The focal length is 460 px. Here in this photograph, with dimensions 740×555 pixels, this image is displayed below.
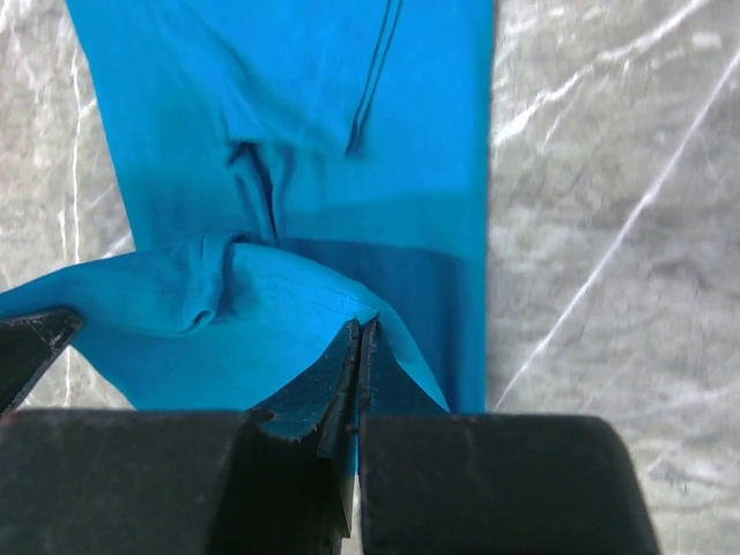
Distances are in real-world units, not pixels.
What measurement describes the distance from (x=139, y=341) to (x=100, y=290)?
0.033 m

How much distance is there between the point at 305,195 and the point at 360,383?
0.151 m

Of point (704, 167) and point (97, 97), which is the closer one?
point (704, 167)

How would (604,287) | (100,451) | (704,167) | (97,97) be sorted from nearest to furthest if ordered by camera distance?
(100,451) → (704,167) → (604,287) → (97,97)

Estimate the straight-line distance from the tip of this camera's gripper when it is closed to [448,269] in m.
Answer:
0.080

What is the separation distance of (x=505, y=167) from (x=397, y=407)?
143mm

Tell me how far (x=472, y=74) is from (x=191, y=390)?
0.209 m

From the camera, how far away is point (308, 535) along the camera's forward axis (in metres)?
0.062

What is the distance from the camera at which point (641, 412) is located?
0.683 feet

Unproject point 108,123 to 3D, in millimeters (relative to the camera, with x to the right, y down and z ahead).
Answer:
(-153, -86, 254)

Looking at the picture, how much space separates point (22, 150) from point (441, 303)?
0.941ft

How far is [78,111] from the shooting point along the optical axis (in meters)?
0.265

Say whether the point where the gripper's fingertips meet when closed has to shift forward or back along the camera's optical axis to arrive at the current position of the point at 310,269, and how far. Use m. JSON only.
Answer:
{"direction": "forward", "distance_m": 0.040}

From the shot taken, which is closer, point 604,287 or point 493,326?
point 604,287

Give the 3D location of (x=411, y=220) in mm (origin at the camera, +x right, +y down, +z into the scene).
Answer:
(15, -26, 214)

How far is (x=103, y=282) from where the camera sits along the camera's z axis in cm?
21.4

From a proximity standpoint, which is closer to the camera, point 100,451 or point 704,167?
point 100,451

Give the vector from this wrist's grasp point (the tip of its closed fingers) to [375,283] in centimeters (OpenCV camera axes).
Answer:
(0.3, -1.4, 8.2)

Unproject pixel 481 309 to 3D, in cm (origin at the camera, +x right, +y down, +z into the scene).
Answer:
(4.8, 1.6, 21.6)

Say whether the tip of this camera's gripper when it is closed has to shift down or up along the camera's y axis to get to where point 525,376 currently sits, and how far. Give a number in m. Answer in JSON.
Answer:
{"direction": "down", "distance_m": 0.031}

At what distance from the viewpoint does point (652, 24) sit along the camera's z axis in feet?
0.529

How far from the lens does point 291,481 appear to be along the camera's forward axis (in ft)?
0.166

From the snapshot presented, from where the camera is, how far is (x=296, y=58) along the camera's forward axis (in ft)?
0.658

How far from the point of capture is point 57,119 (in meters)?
0.272

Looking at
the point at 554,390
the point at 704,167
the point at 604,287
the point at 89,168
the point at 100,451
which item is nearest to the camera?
the point at 100,451

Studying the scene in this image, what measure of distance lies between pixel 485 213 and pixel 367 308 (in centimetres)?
7.3

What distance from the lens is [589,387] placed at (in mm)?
213
